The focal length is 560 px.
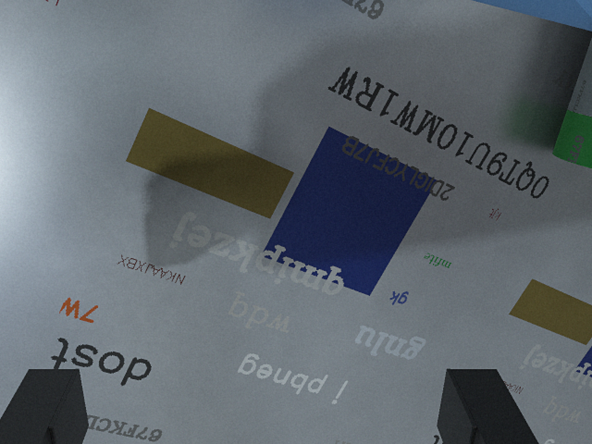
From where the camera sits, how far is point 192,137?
190 millimetres

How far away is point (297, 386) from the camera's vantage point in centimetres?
24.6

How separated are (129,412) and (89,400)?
1.7 centimetres

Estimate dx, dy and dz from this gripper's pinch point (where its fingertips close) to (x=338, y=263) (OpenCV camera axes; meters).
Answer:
(0.025, -0.028, 0.084)

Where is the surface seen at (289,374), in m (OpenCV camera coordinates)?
(-0.003, 0.065, 0.242)

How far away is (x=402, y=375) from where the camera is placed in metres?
0.262

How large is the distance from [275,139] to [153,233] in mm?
55

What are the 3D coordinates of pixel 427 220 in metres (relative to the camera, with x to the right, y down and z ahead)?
(0.054, -0.001, 0.234)

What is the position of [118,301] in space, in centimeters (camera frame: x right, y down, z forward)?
(-6.5, 2.9, 20.5)

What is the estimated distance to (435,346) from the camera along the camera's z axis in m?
0.261

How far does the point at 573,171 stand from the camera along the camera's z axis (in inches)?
9.73

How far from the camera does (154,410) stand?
227 millimetres

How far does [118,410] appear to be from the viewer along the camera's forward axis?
222 mm

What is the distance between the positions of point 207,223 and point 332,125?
5.8 cm

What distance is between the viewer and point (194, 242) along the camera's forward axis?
0.205 metres

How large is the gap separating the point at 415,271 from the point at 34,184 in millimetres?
153

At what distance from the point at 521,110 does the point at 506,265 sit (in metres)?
0.070

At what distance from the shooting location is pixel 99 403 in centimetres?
21.8

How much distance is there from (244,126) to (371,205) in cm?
6.1
